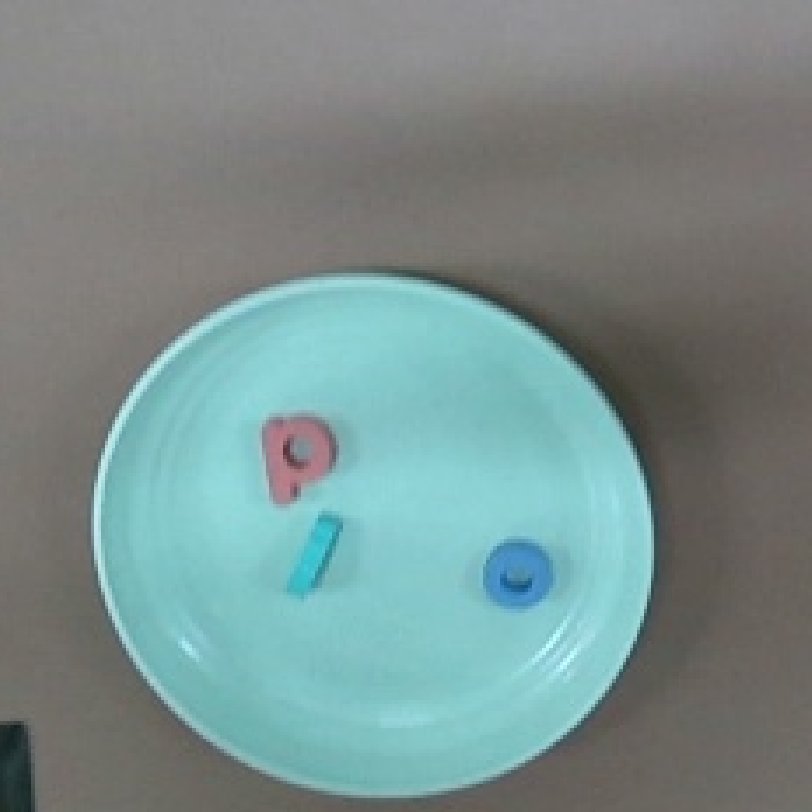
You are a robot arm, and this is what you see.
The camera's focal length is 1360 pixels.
the green plate at 397,680 measured width = 19.7 cm.
